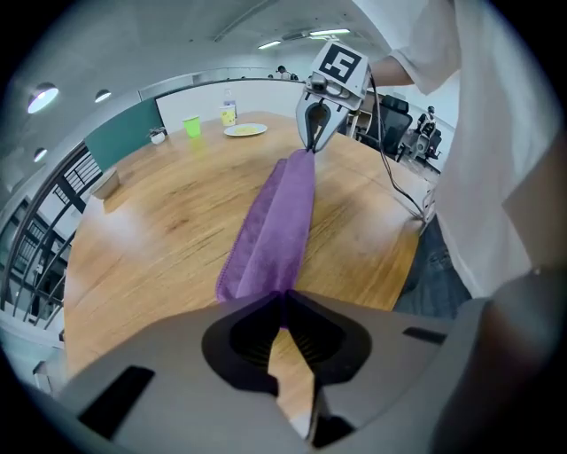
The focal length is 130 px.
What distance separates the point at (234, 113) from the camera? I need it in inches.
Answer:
Approximately 17.9 in.
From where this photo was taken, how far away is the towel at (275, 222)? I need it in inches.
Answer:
Approximately 6.3 in.
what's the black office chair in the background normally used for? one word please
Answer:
sitting
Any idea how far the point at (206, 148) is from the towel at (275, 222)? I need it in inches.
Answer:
Approximately 13.9 in.
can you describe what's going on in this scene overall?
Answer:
two grippers are holding a strip of purple cloth stretched out over a wooden table, one in the foreground and one across from it held by a person in a white top. a plate, a green cup and a few other small items sit further back on the table. it looks like a bright indoor room with ceiling lights and some office chairs.
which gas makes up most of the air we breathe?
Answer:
nitrogen
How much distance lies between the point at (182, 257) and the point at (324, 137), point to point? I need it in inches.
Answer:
Approximately 11.8 in.
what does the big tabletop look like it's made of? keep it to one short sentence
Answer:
it looks like it's made of wood.
